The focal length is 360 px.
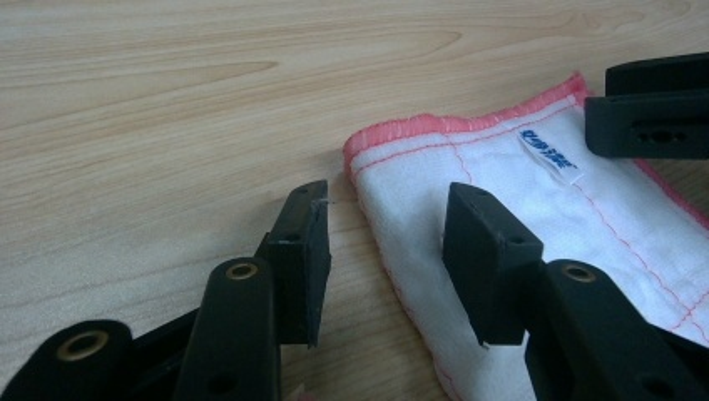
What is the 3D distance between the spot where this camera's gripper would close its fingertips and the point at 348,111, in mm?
52

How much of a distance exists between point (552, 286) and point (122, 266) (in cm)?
10.1

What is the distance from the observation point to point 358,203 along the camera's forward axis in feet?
0.373

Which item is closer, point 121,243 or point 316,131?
point 121,243

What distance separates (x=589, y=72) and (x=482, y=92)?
0.076 meters

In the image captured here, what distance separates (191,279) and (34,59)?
0.319 ft

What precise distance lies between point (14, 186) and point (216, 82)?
0.068 metres

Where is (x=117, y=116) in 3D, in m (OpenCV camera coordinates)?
(-0.077, -0.028, 0.118)

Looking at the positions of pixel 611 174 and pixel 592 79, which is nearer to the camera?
pixel 611 174

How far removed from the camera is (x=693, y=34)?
246 mm

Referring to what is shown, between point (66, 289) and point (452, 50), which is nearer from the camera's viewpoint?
point (66, 289)

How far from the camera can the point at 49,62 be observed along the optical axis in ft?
0.401

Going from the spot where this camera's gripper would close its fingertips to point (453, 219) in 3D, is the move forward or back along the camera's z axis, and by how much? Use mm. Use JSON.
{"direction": "back", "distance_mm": 25}

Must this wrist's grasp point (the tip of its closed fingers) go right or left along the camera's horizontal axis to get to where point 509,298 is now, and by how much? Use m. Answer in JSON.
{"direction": "right", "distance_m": 0.020}

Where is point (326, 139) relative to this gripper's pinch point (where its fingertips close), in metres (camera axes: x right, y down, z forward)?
(-0.020, -0.030, 0.018)

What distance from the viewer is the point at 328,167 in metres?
0.125

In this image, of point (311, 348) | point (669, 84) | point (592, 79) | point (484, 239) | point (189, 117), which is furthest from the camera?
point (592, 79)

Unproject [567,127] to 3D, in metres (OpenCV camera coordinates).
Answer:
(0.089, -0.031, 0.151)

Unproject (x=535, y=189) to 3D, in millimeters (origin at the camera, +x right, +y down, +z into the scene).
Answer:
(60, -4, 120)

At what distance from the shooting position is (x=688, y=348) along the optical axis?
5.5 centimetres

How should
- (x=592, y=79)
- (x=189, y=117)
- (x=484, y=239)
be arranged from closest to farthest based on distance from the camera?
(x=484, y=239) < (x=189, y=117) < (x=592, y=79)

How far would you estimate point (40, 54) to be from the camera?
0.123 meters

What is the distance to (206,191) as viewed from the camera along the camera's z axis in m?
0.111

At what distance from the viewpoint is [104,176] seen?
0.106 m

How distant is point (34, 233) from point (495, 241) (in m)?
0.114

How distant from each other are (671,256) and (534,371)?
0.102 metres

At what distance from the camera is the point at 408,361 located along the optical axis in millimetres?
99
